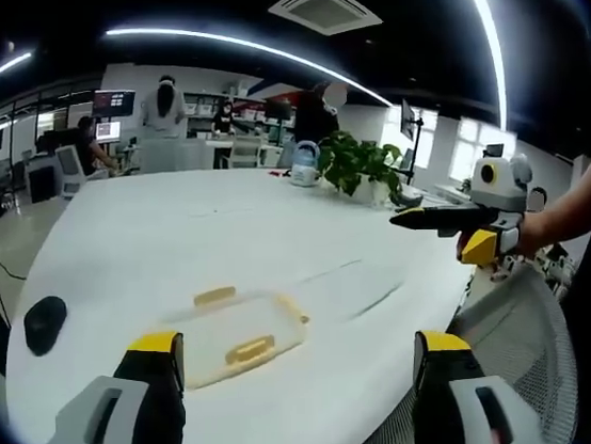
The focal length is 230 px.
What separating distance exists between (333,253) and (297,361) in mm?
286

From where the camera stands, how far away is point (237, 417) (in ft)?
0.468

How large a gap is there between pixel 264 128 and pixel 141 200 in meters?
4.605

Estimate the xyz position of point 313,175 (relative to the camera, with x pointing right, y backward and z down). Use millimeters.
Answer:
(80, -1033, -215)

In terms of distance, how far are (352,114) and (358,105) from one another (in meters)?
0.390

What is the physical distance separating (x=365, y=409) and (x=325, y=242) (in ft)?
1.270

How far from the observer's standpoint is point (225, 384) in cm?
17.6

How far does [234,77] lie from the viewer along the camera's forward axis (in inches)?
200.42

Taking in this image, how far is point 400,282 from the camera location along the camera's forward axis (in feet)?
1.316

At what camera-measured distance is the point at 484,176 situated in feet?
0.685

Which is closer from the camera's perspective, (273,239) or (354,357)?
(354,357)

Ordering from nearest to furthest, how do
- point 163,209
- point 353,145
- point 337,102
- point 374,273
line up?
point 374,273 < point 163,209 < point 353,145 < point 337,102

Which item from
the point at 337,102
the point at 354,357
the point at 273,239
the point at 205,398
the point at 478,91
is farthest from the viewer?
the point at 478,91

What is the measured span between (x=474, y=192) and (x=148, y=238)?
0.584 meters

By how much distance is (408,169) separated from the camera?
7.150 ft

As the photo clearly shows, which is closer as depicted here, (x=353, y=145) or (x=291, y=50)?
(x=353, y=145)

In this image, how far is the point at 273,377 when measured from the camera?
19.6cm

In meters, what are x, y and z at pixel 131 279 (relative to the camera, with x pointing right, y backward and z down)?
(-0.264, -0.284, 0.088)

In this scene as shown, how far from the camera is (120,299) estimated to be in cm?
23.8

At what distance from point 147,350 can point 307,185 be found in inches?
39.39

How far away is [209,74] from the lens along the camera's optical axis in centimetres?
474.3

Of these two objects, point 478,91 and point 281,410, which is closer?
point 281,410

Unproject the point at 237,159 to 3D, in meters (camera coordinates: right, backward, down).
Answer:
(-0.838, -3.091, -0.894)
